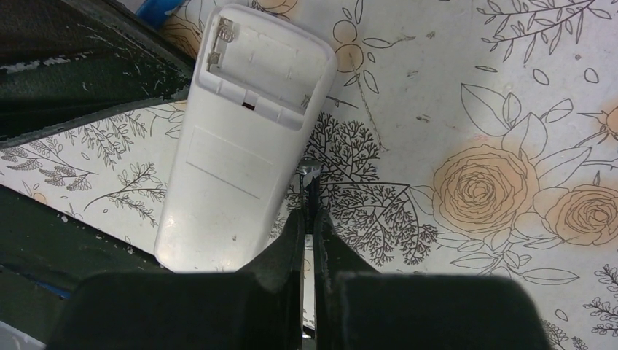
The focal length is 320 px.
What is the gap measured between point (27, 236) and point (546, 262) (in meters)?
0.30

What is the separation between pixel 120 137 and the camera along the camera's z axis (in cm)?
16.8

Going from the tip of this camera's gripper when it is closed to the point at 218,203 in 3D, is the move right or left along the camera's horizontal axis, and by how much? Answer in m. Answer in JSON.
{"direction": "left", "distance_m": 0.041}

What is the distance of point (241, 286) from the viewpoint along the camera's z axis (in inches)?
1.30

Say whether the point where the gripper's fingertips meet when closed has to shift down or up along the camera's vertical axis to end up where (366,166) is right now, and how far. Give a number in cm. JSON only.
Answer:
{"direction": "up", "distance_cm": 2.4}

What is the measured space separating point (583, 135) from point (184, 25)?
16.9 centimetres

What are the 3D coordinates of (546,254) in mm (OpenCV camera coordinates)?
(100, 32, 132)

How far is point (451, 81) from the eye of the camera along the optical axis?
0.398ft

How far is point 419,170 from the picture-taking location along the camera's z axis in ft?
0.44

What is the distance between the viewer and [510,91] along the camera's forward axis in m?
0.12

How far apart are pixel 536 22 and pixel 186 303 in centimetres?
13.7

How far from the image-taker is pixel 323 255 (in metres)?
0.09

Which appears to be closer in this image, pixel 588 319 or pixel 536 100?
pixel 536 100

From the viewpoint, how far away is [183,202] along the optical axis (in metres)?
0.15

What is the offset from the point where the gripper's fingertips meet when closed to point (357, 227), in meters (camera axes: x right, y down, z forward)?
(0.022, 0.005, 0.001)

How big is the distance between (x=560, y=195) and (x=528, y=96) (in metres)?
0.04

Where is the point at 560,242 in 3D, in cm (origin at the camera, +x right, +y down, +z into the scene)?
(10.3, 2.7, 13.0)

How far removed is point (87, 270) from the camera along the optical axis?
0.21 m

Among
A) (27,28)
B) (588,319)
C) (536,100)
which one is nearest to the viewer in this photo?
(27,28)

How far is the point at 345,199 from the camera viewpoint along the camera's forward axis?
5.79 inches

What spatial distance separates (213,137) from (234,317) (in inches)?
4.44

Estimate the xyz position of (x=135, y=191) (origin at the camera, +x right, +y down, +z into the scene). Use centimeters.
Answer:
(-9.9, 0.7, 17.6)

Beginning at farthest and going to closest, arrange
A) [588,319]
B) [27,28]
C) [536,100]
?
[588,319] > [536,100] > [27,28]

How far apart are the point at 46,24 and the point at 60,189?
129 millimetres

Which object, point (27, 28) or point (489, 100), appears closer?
point (27, 28)

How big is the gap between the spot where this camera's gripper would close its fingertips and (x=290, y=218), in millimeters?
22
